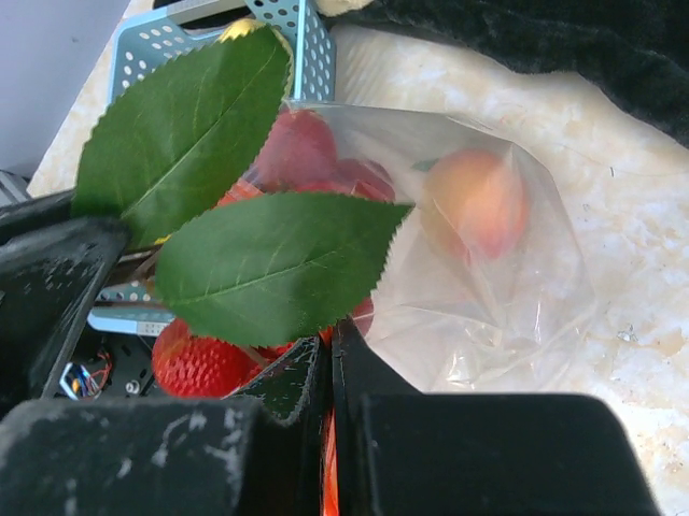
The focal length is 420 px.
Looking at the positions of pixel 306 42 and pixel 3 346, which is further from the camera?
pixel 306 42

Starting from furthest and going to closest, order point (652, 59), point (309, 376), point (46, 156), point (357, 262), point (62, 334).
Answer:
point (46, 156) → point (652, 59) → point (62, 334) → point (357, 262) → point (309, 376)

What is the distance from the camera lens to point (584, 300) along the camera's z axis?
11.98 inches

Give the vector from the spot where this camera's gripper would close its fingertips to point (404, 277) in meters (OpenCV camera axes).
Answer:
(0.053, -0.007, 0.200)

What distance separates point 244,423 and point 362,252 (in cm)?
8.0

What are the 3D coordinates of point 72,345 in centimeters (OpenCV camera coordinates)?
(-8.7, 2.7, 13.4)

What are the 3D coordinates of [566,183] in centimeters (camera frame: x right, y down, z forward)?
(16.9, -5.9, 31.8)

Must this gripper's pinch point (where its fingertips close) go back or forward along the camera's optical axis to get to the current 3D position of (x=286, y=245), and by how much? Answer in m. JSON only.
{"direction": "back", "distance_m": 0.042}

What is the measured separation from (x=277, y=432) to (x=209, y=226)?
0.08 metres

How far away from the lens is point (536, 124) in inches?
13.02

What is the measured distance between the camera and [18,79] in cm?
54.6

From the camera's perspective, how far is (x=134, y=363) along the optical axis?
44.4 cm

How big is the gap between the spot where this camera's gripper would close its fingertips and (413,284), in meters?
0.21

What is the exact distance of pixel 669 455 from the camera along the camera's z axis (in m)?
0.28

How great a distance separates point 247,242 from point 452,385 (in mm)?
267

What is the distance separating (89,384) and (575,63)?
21.50 inches

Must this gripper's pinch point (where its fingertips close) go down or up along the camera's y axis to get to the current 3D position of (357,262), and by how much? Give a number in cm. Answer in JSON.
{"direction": "up", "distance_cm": 2.0}

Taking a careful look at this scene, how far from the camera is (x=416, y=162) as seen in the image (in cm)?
36.0

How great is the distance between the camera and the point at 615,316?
296 millimetres

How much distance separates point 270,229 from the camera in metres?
0.11

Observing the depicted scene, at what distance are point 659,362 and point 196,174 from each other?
1.040 ft

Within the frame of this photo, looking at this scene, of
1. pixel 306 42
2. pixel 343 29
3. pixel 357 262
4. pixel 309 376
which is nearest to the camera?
pixel 309 376

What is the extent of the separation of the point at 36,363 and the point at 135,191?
0.220ft

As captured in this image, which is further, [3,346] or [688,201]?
[688,201]

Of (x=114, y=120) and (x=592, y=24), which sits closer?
(x=114, y=120)

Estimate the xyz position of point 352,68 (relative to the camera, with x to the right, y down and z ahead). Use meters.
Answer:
(0.008, -0.183, 0.398)

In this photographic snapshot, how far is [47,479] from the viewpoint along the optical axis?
0.099ft
